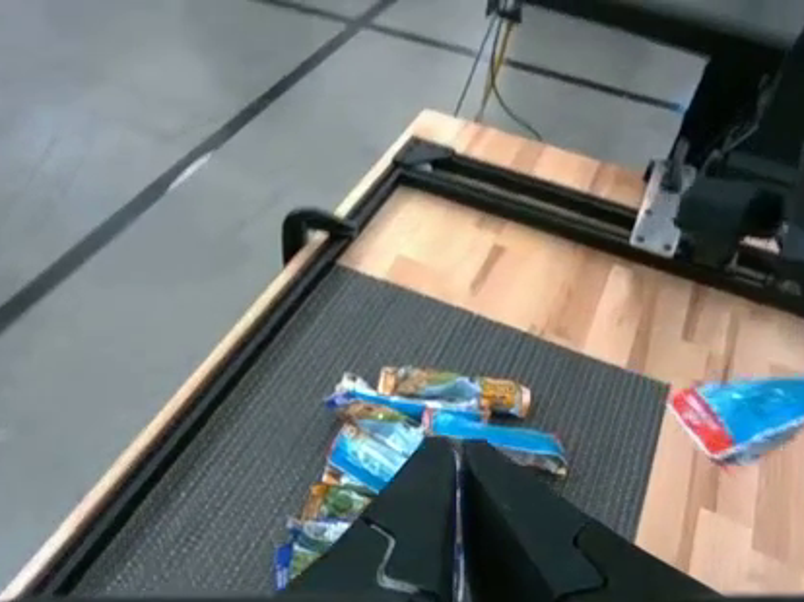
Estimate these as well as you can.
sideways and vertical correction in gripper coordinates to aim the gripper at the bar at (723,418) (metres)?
0.116 meters right, then 0.051 meters down
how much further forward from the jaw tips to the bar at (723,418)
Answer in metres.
0.126 meters
